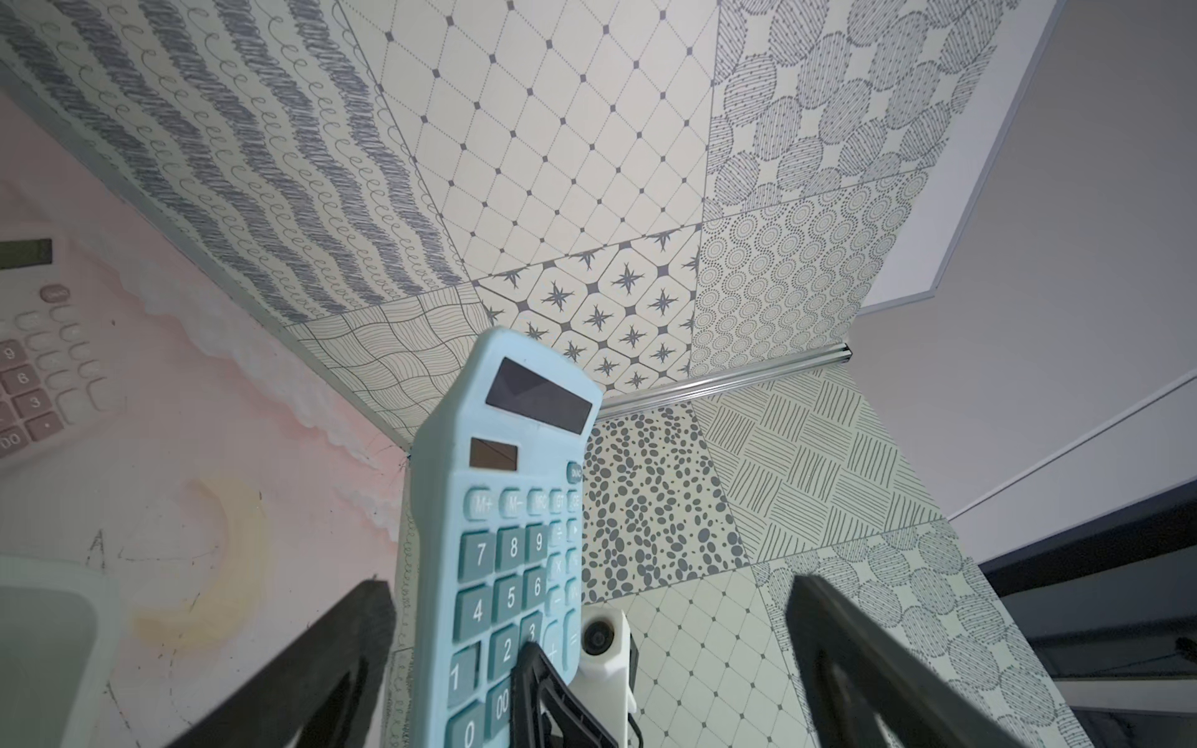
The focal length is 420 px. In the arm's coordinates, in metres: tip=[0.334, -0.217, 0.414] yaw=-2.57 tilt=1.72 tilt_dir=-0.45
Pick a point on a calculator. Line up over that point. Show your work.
Calculator: at (500, 440)
Going straight down, the gripper lands: left of the picture
Error right in the picture ≈ -0.037 m, after correcting for the viewing angle (in raw pixels, the point is right of the landing spot)
Error up in the picture ≈ 0.069 m
Picture right, in the arm's axes = (cos(yaw), sin(yaw)) = (cos(-2.57), sin(-2.57)) = (-0.841, -0.541)
Picture up, in the arm's axes = (-sin(yaw), cos(yaw)) = (0.541, -0.841)
Move = error right * picture right + error up * picture up = -0.037 * (-0.841, -0.541) + 0.069 * (0.541, -0.841) = (0.068, -0.038) m
Target = tip + move = (0.334, -0.217) + (0.068, -0.038) = (0.402, -0.255) m
Length of the move = sqrt(0.068^2 + (-0.038)^2) = 0.078 m
Lined up before the move (within 0.02 m)? 0.078 >= 0.02, so no
